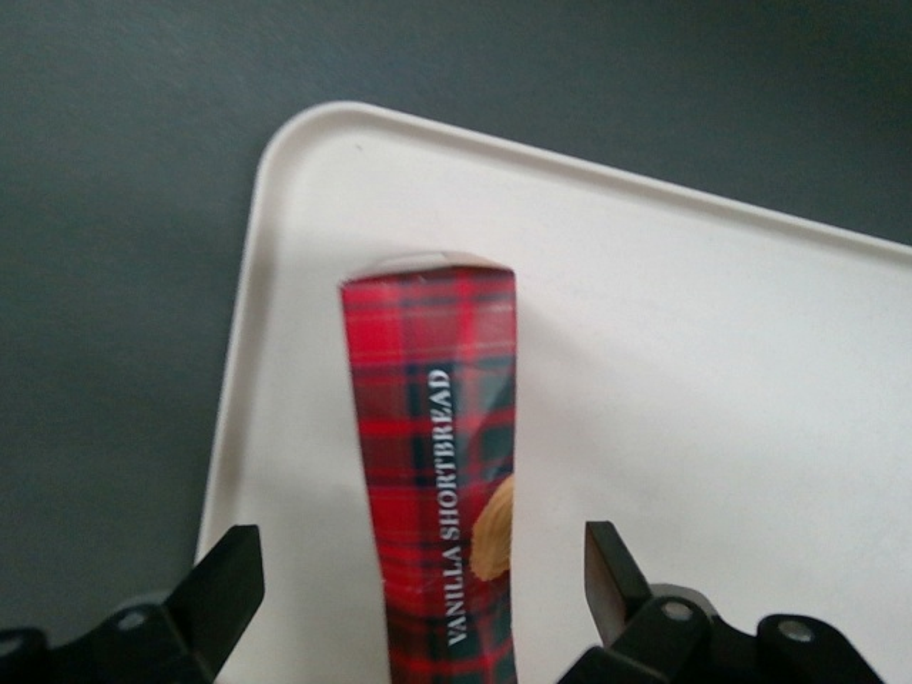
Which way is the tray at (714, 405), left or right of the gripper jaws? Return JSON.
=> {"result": "right"}
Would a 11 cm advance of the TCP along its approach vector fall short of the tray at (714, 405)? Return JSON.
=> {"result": false}
